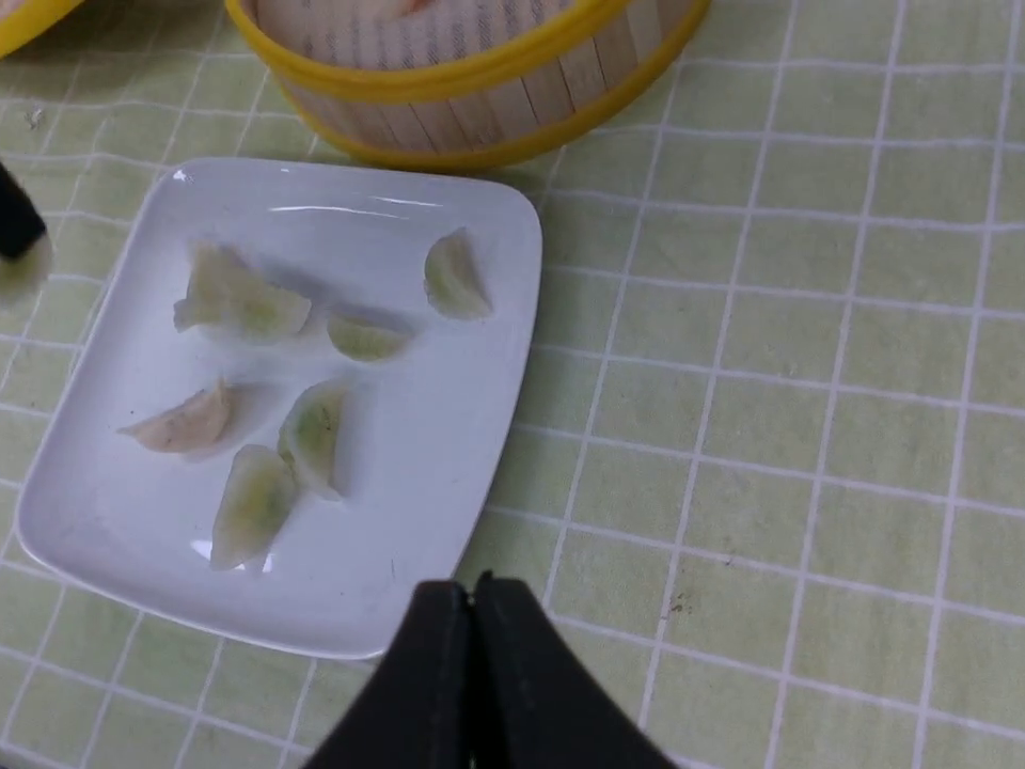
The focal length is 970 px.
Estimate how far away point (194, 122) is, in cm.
57.4
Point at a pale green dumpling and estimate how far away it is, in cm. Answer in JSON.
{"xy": [253, 508], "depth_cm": 44.4}
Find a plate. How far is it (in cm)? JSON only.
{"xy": [334, 228], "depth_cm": 50.2}
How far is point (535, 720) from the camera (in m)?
0.083
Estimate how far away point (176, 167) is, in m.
0.527
